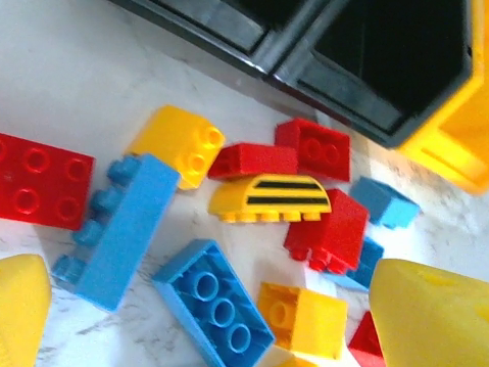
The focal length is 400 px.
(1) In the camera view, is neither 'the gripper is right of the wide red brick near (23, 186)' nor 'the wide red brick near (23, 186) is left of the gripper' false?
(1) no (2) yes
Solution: (2) yes
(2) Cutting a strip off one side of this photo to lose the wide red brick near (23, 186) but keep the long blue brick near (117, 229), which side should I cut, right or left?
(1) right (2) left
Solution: (2) left
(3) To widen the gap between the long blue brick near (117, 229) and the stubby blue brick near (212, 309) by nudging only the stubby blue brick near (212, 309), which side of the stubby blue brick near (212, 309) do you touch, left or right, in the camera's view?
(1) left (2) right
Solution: (1) left
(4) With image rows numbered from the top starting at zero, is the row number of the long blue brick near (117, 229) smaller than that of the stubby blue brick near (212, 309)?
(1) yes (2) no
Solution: (1) yes
